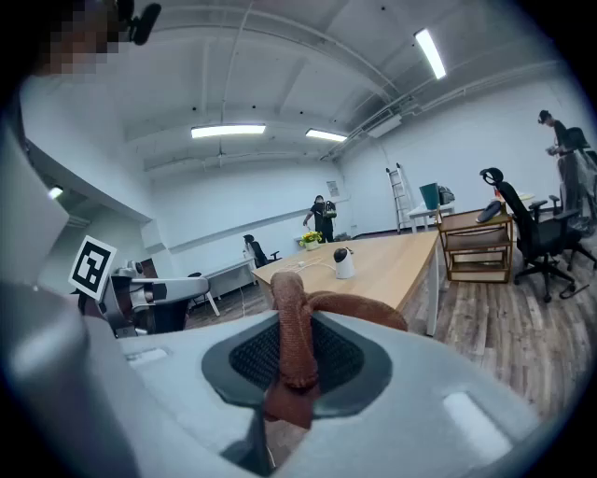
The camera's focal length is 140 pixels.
Range to the surface at (x=327, y=181) in metres? No need to be exact. -> 4.4 m
Does the surface at (x=329, y=171) appear closer to the camera than the surface at (x=307, y=274) in this picture? -> no
Now find how far the surface at (x=207, y=212) is from the surface at (x=277, y=116). I need it in metres. No need to be exact. -> 2.5 m
Is it more than 1.6 m from the camera to the surface at (x=183, y=174)? -> yes
What's the distance from my viewpoint to the surface at (x=280, y=117) in metres? No need to be exact. -> 2.4 m
please estimate depth for the surface at (x=277, y=116)
I need it in metres. No need to be exact. -> 2.3 m
What's the camera's distance to the surface at (x=207, y=212) in metres? No need to be exact. -> 2.8 m
